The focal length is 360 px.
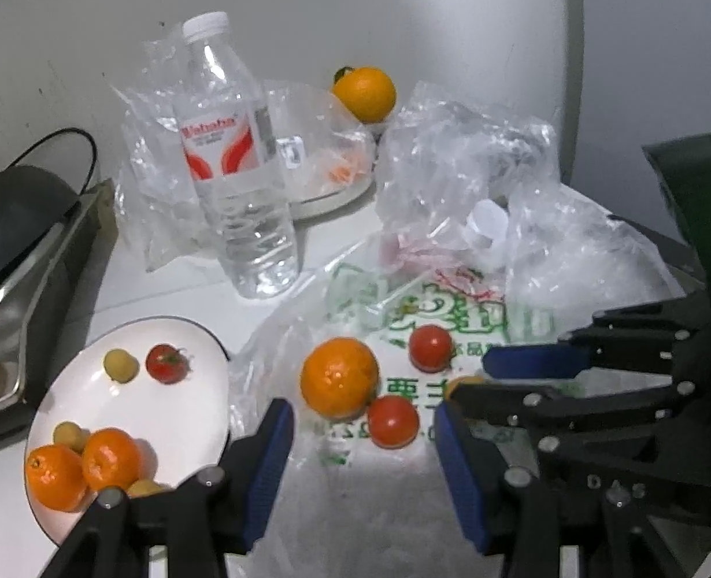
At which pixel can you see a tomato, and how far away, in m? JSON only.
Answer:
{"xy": [167, 362], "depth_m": 0.204}

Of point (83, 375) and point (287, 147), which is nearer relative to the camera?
point (83, 375)

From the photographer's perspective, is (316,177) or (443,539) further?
(316,177)

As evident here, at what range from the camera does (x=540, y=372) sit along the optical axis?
159 millimetres

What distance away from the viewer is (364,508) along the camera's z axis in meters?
0.15

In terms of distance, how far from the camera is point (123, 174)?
0.966 ft

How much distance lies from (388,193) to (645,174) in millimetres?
475

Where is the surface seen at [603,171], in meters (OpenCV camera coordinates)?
(0.425, -0.214, 0.479)

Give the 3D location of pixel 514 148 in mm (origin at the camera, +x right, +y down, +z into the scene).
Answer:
(115, -105, 226)

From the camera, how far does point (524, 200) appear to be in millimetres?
247

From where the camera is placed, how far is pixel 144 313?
0.29m

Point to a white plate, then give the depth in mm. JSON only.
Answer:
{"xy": [178, 410], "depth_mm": 198}

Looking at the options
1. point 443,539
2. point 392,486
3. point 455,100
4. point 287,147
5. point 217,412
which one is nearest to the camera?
point 443,539

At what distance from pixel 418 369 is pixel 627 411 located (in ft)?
0.46

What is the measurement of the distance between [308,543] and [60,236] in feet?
1.27

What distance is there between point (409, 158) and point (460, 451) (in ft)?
0.71

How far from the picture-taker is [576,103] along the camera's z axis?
2.281 feet

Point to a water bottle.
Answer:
(236, 179)

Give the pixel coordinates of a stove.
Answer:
(8, 340)

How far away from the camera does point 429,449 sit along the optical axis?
0.17 m

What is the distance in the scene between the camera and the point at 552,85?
650mm
